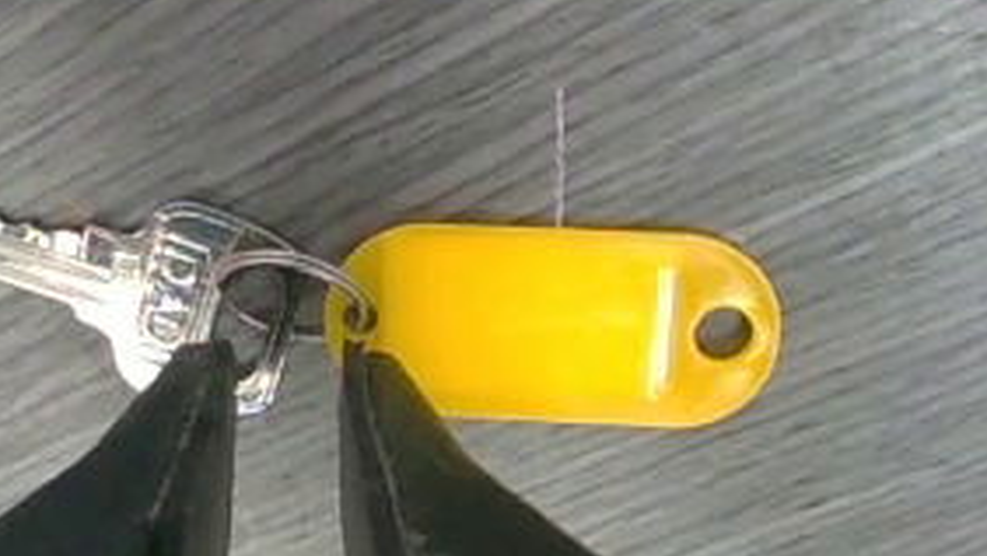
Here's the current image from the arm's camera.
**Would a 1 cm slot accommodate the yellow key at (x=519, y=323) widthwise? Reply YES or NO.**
NO.

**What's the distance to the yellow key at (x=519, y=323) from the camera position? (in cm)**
Its depth is about 14.9 cm.

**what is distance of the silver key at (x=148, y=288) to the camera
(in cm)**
Close to 15.7 cm.

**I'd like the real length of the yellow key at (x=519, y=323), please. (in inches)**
around 1.7 in

